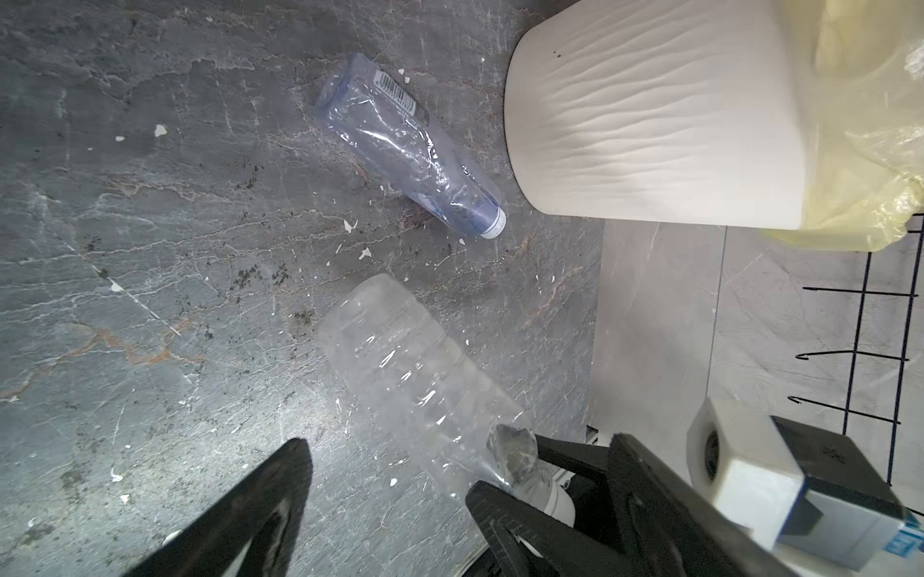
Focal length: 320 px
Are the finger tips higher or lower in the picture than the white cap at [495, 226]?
The finger tips are lower in the picture.
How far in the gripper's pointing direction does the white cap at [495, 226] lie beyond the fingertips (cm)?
23.5 cm more.
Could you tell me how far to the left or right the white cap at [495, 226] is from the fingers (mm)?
Around 36 mm to the right.
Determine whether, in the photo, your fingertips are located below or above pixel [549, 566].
The fingertips appear above pixel [549, 566] in the photo.
